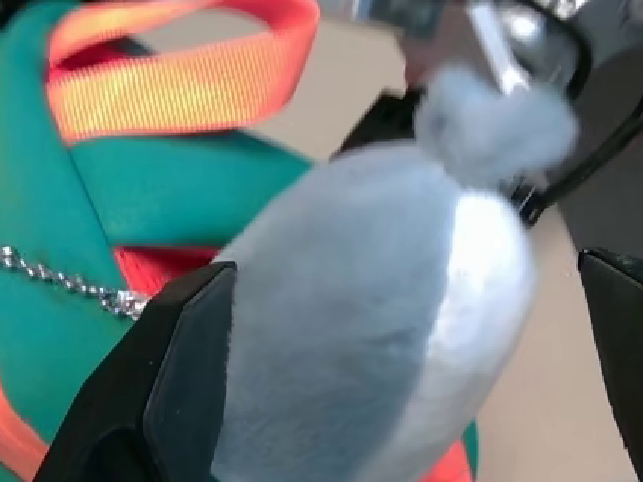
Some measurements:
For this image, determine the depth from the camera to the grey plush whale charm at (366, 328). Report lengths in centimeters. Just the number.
10.1
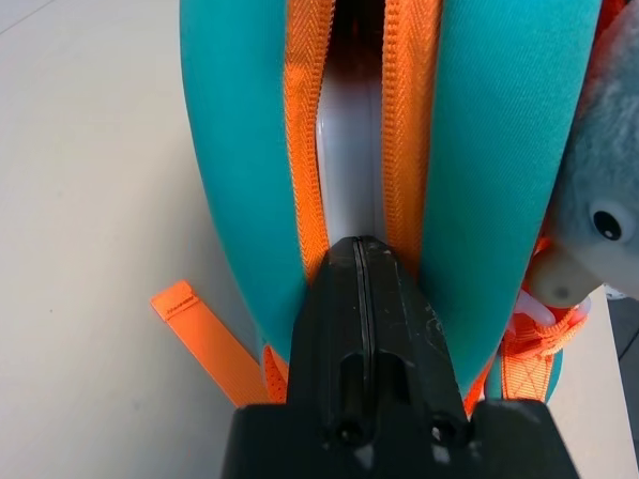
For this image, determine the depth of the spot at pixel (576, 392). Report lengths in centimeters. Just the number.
26.1
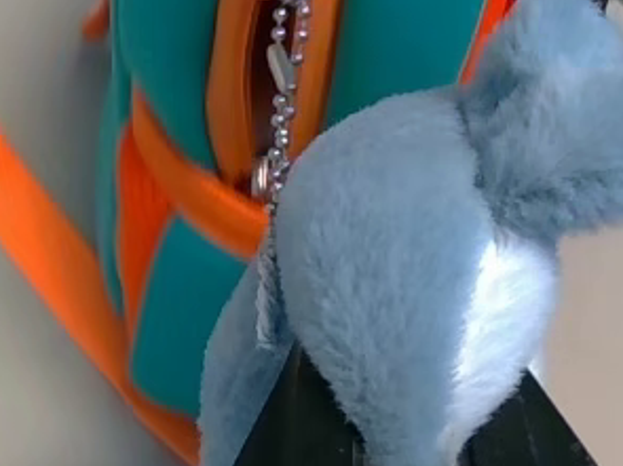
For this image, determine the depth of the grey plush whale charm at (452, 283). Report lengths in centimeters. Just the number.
9.0
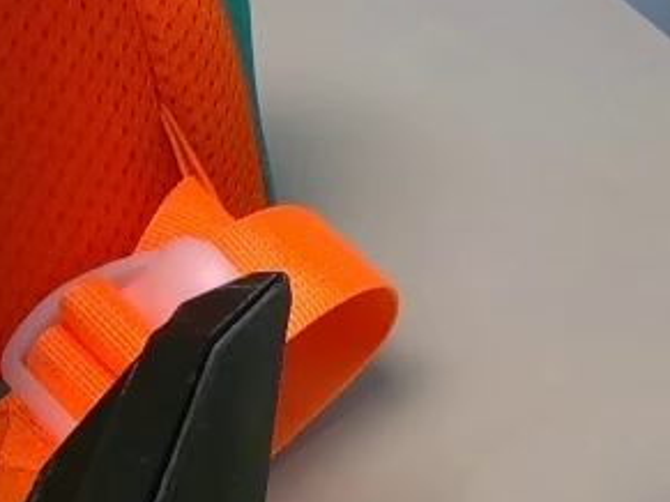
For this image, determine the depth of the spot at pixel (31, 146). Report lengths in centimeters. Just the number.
19.4
